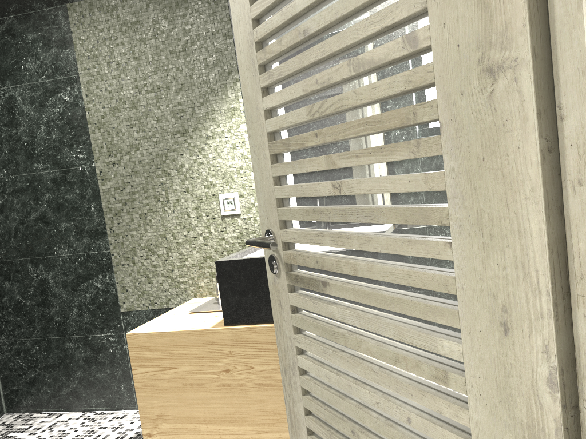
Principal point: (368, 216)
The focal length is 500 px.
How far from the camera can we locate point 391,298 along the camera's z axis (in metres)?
1.10

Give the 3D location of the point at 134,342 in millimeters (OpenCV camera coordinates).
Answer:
(-1169, 632, 2499)

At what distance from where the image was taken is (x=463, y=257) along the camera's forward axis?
907 millimetres

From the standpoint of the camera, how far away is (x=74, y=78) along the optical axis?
3.11 meters

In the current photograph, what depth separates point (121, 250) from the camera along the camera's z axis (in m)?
3.18

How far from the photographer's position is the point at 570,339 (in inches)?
31.4

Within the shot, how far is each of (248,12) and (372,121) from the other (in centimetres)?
67

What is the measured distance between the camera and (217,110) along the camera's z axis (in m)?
2.96

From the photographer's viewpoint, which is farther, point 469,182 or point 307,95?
point 307,95

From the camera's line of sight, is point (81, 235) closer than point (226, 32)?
No

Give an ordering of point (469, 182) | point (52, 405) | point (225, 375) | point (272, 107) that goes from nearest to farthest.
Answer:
1. point (469, 182)
2. point (272, 107)
3. point (225, 375)
4. point (52, 405)

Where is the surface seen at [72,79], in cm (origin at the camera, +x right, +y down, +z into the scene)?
(-183, -85, 311)

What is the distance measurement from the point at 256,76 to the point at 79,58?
87.7 inches

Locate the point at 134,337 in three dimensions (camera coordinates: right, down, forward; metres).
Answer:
(-1.17, 0.61, 2.50)

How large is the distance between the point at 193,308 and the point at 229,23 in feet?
5.39

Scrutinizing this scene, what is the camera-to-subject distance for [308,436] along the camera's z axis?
5.15 feet

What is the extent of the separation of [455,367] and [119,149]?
2.81 metres

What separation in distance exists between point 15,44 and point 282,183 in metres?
2.76

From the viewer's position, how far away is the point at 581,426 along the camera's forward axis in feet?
2.57

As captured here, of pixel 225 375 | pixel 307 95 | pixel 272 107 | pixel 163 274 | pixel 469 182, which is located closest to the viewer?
pixel 469 182

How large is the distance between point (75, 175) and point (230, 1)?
7.27 feet

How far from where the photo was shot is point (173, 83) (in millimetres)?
2990

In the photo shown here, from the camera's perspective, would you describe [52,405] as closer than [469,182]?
No
